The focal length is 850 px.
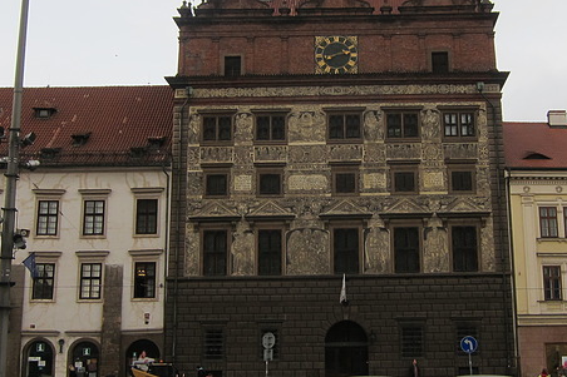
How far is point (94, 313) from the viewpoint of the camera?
43.3 metres

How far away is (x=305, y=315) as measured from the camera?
4203cm

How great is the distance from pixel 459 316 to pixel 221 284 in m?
12.0

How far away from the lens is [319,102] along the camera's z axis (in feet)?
145

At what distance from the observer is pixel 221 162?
144ft

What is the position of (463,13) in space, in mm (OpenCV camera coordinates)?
(9658, -9427, 44732)

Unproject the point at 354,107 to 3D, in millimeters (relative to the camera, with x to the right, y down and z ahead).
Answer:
(3713, -4269, 44026)

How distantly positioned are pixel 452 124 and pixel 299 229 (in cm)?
972

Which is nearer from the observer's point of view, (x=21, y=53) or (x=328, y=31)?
(x=21, y=53)

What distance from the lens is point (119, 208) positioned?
44206mm

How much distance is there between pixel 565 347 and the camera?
42049mm

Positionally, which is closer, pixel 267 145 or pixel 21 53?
pixel 21 53

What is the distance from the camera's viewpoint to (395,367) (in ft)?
136

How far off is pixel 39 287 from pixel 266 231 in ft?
39.0

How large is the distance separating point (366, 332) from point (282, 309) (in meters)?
4.30

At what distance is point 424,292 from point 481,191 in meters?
6.01

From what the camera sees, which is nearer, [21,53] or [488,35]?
[21,53]

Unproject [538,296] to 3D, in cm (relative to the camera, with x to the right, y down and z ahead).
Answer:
(1290, 546, 4222)

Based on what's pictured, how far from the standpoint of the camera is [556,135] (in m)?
47.3

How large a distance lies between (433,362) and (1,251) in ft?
78.6

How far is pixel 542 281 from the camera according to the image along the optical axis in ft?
139
